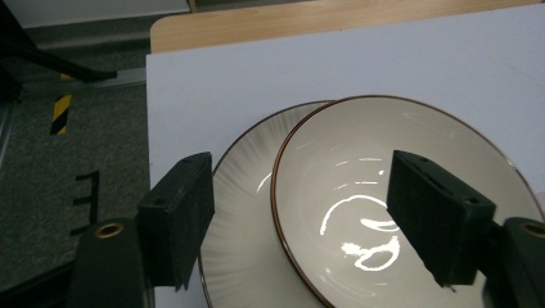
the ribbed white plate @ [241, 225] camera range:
17.5 cm
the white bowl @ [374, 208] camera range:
18.8 cm
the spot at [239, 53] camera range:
27.4 cm
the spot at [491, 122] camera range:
23.9 cm
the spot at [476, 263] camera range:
7.4 cm
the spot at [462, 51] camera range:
28.8 cm
